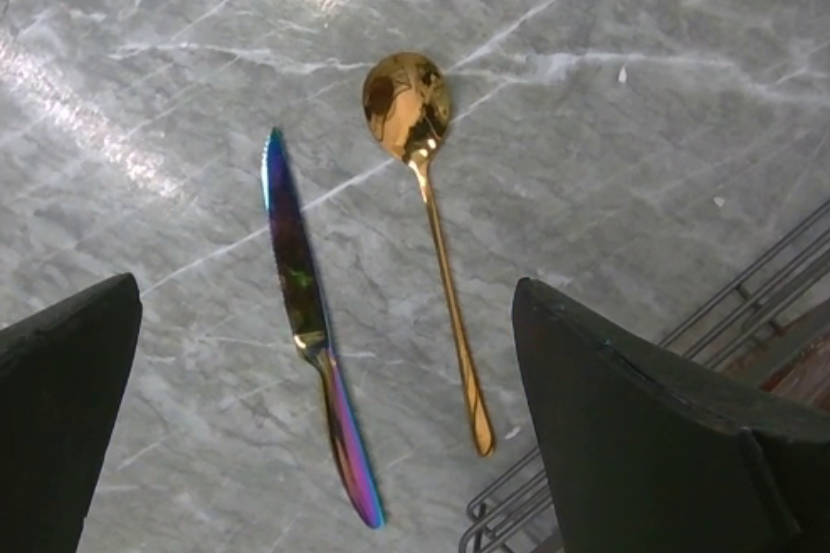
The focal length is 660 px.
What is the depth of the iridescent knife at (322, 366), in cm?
35.5
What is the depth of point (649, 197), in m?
0.317
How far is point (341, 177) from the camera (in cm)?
32.7
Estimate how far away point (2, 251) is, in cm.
34.9
